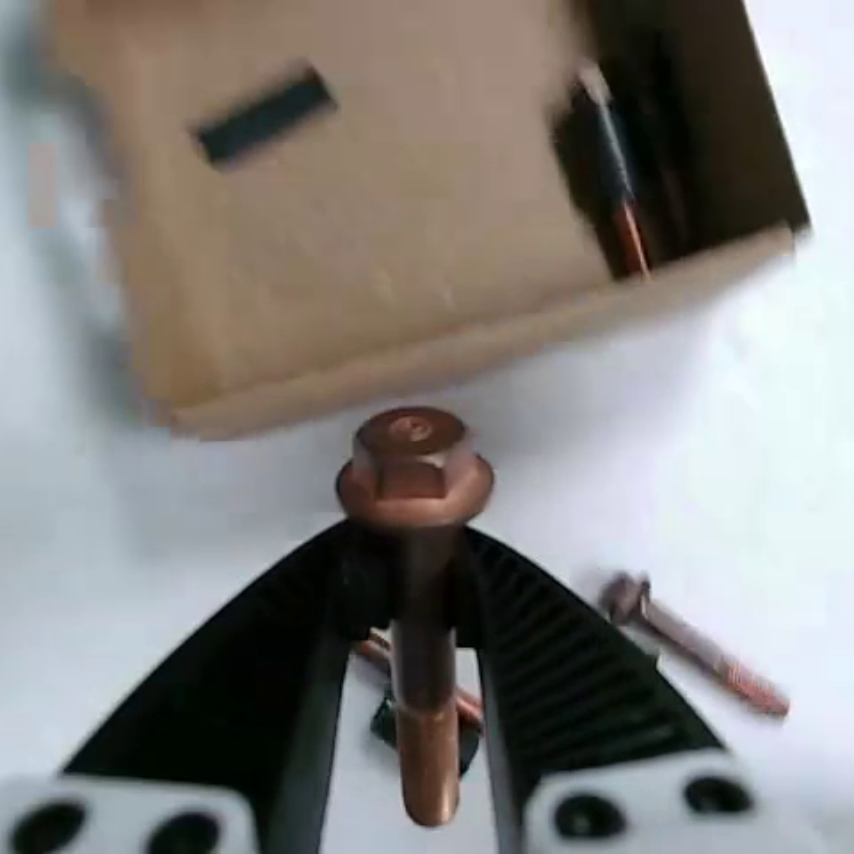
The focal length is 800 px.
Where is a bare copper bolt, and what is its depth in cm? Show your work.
Position in the image: (627, 600)
Opposite edges: (610, 583), (764, 714)
Size in pixels = √((764 - 610)² + (714 - 583)²) = 202 px
Physical size ≈ 7.2 cm
Depth = focal length × physical size / size in pixels = 800 × 7.2 / 202 = 28.5 cm
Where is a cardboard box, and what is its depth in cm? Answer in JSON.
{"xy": [402, 248], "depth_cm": 31.4}
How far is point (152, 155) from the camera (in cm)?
31.3
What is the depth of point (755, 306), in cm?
31.7
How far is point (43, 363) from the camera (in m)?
0.303
